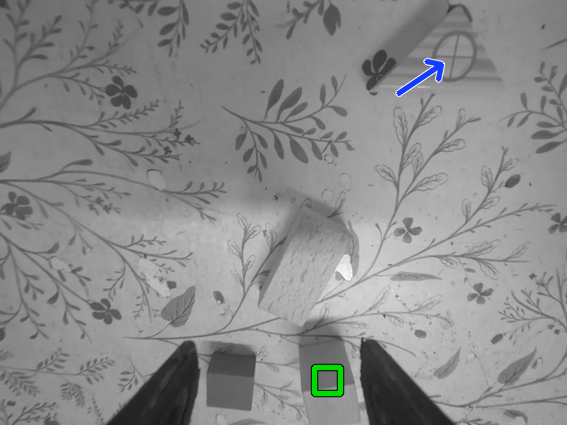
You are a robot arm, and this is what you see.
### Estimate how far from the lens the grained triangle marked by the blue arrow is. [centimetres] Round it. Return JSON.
{"result_cm": 10}

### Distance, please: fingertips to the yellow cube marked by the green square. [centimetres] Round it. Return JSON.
{"result_cm": 6}

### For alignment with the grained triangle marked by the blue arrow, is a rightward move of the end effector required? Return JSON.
{"result": true}

